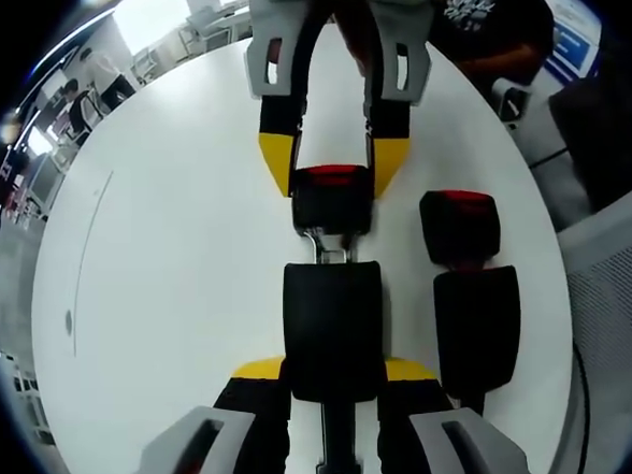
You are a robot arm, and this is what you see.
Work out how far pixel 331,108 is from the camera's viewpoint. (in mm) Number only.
206
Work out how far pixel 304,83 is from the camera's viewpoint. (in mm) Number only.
105
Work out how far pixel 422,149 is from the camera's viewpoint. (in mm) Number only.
174
